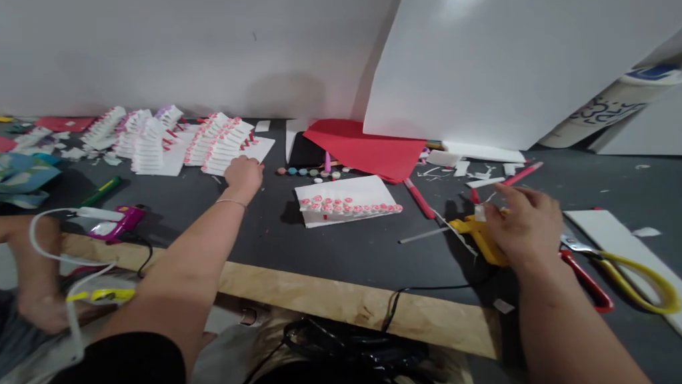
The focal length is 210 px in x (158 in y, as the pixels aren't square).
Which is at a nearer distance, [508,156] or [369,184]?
[369,184]

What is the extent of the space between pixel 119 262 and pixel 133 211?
0.139m

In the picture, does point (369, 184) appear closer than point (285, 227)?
No

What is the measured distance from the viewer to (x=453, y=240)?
40.2 cm

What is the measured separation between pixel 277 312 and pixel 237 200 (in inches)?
14.29

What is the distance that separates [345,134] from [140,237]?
21.97 inches

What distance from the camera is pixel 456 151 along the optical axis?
0.532 m

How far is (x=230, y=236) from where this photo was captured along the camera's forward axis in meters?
0.317

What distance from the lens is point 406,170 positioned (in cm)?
49.5

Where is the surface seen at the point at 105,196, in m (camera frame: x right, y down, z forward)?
(-0.587, 0.013, 0.431)

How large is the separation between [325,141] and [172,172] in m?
0.417

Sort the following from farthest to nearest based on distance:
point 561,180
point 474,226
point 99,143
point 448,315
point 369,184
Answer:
point 99,143
point 561,180
point 369,184
point 474,226
point 448,315

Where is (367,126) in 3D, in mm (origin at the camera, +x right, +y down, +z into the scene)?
(58, -205, 517)

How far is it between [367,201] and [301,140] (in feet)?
0.980

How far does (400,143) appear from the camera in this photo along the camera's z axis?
544 millimetres

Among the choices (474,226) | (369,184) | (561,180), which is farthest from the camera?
(561,180)

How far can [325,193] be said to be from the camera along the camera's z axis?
0.387m

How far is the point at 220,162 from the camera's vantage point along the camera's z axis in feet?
1.572

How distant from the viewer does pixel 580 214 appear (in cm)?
44.4

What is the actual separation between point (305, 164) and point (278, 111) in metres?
0.269

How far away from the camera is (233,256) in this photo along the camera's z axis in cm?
35.6

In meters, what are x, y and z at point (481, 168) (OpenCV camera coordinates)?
(0.295, -0.065, 0.513)

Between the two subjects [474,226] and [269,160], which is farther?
[269,160]
